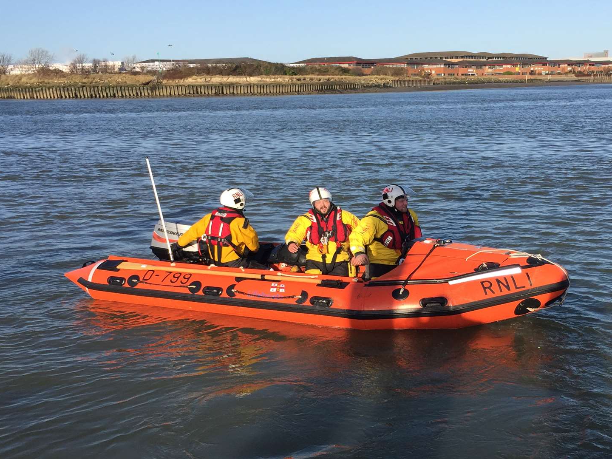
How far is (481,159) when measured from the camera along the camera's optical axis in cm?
1905

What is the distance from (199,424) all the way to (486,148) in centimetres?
1869

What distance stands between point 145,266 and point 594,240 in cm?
656

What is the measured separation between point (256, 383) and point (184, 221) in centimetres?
326

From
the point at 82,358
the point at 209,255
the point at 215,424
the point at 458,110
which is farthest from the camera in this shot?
the point at 458,110

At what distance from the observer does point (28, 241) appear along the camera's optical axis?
35.6 ft

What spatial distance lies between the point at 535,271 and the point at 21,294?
6214mm

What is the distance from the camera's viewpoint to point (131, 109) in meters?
52.5

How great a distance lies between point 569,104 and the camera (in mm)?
49053

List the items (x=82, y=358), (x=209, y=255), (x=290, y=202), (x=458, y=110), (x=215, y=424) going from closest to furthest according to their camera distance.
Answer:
(x=215, y=424) → (x=82, y=358) → (x=209, y=255) → (x=290, y=202) → (x=458, y=110)

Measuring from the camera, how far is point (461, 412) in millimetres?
4937

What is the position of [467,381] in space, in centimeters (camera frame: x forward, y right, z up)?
(544, 141, -133)

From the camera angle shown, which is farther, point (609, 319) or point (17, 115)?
point (17, 115)

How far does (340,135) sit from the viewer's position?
28.3 meters

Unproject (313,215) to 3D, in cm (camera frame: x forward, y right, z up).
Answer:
(685, 9, 15)

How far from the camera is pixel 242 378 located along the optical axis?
5734 millimetres

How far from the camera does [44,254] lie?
10001 mm

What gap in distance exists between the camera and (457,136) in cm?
2640

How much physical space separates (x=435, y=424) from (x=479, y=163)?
1443cm

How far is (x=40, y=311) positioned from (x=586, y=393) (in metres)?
6.01

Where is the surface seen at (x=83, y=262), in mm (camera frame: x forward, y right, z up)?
(9525, -3278, -486)

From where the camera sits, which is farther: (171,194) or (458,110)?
(458,110)

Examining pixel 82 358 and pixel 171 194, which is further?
pixel 171 194
